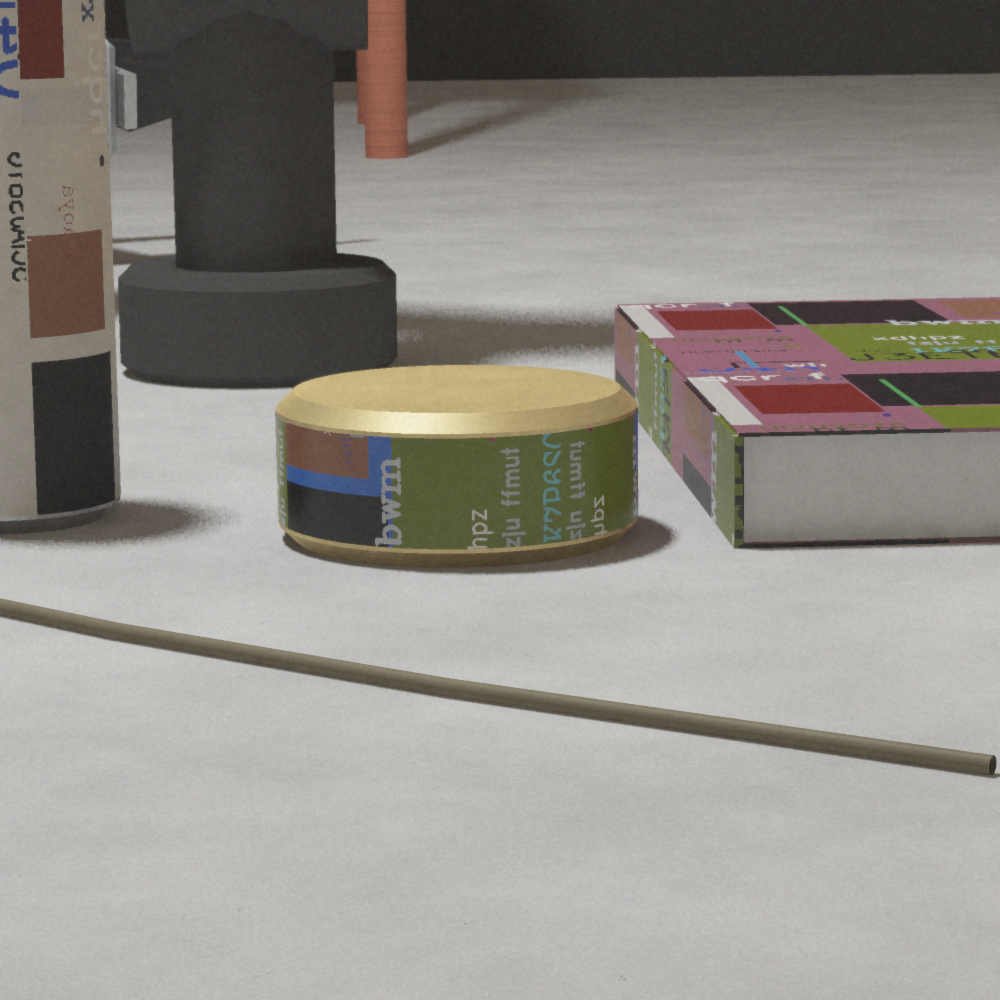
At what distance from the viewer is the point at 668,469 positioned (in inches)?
31.05

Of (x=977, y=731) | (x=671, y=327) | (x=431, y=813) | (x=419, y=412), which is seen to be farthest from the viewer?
(x=671, y=327)

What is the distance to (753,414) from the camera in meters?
0.706

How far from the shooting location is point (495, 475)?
660mm

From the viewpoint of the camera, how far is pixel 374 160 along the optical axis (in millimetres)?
1929

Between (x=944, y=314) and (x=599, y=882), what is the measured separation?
1.563ft

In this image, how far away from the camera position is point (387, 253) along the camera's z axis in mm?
1347

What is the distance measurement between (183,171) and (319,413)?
11.83 inches

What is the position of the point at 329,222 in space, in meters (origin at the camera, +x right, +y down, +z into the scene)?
(-0.055, -0.090, 0.964)

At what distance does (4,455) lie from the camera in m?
0.703

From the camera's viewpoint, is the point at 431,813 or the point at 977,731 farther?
the point at 977,731

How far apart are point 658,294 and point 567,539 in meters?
0.520

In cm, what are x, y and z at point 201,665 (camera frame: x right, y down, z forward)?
(-5.8, 3.2, 57.9)

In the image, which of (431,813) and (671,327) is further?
(671,327)

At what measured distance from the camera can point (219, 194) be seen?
947 mm

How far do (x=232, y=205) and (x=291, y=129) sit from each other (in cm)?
3.1

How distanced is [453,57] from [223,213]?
2.123m

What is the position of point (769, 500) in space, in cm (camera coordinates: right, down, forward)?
(6.2, 0.0, 68.5)

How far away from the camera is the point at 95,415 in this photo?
2.343ft

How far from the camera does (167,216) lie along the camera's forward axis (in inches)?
60.75

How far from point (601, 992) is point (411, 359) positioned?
61.8 centimetres

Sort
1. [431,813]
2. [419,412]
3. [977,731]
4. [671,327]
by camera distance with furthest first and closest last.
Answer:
[671,327] > [419,412] > [977,731] > [431,813]

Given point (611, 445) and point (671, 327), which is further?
point (671, 327)
